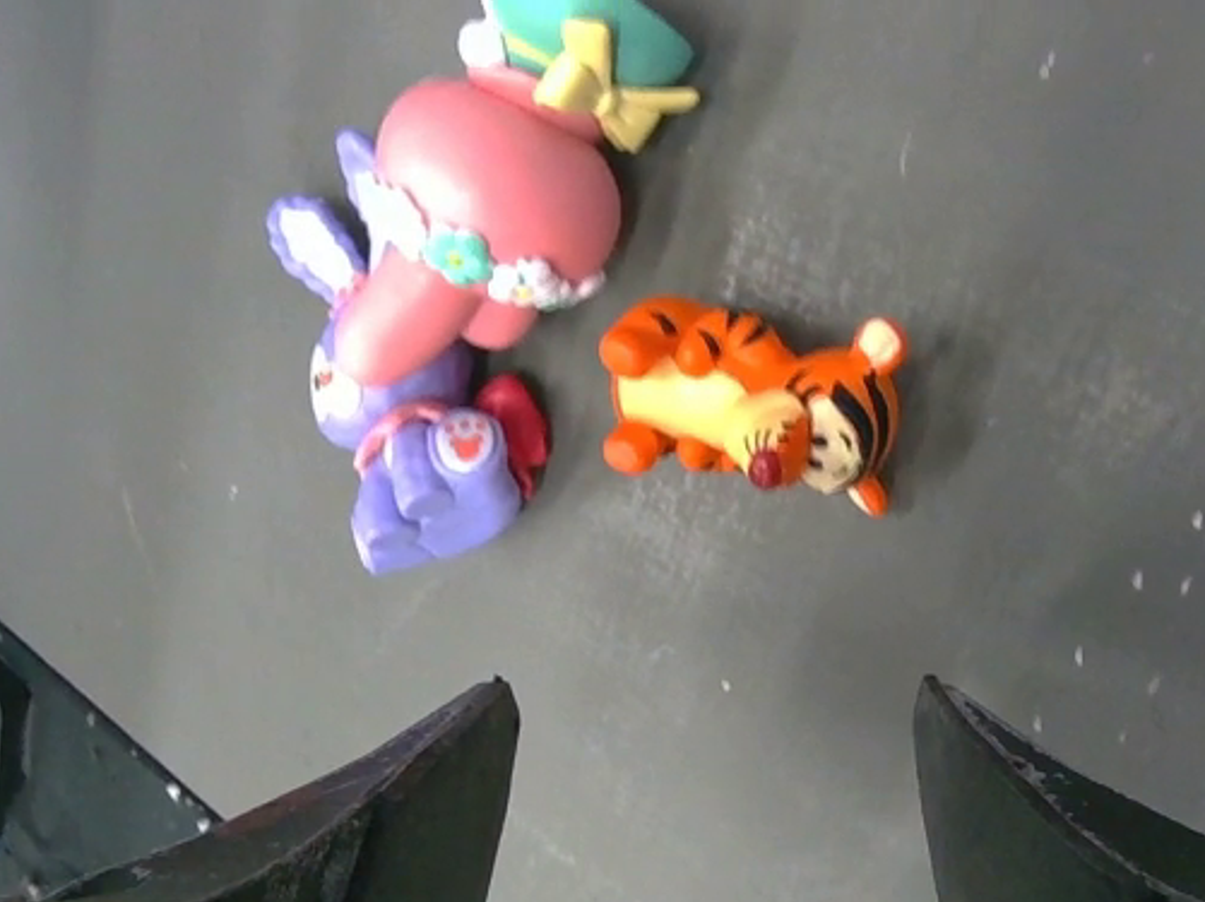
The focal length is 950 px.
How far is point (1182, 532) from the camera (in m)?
0.144
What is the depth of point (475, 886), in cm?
12.3
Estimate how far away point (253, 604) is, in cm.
25.7
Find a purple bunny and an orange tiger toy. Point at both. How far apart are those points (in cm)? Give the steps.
Purple bunny: at (446, 465), depth ≈ 17.3 cm
Orange tiger toy: at (708, 388), depth ≈ 15.2 cm
Difference in the image plane ≈ 5.0 cm
Depth difference = 17.3 − 15.2 = 2.1 cm
Straight-line distance = √(difference in the image plane² + depth difference²) = √(5.0² + 2.1²) = 5.4 cm
